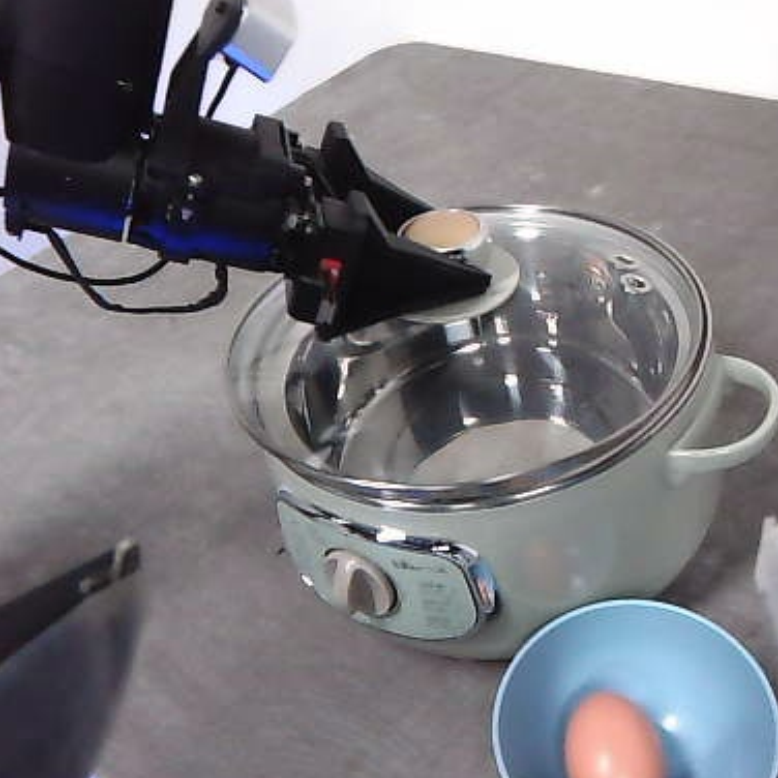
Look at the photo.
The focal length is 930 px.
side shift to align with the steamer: right 6.8cm
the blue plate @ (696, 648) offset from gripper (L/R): right 10.7cm
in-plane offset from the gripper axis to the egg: right 6.6cm / down 21.9cm
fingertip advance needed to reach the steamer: 25.3cm
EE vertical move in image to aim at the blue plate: down
